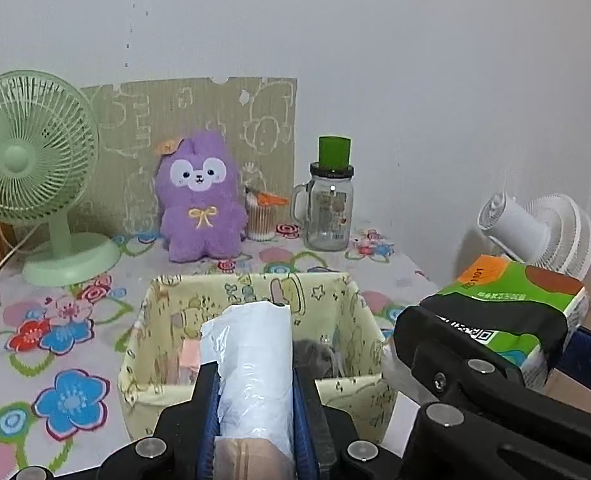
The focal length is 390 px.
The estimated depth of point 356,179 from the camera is 30 inches.
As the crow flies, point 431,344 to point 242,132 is 25 inches.
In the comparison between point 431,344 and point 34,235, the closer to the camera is point 431,344.
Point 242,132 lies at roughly 27 inches from the camera.
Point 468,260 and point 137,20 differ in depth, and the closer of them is point 137,20.
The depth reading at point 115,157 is 25 inches.
